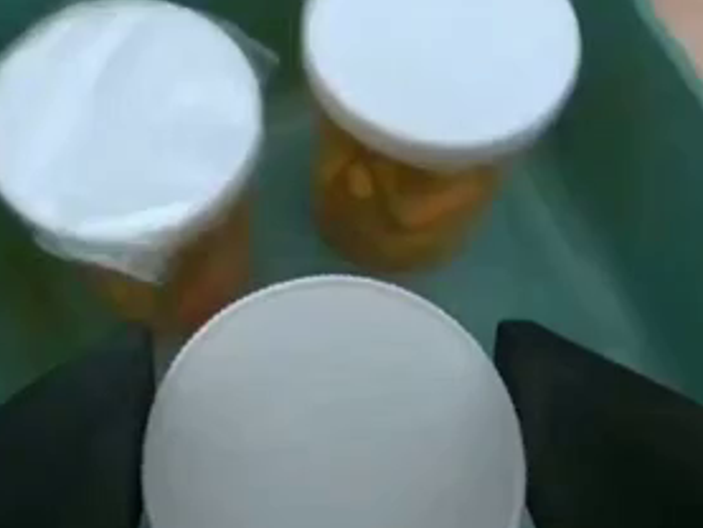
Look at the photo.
If the image were flipped top to bottom before planning, on which side, left or right, would the teal bin at (645,250) appear? right
If this photo were placed immediately to the left of another photo, would the round white cap at (123,92) be closer to the join than to this photo's outer edge? no
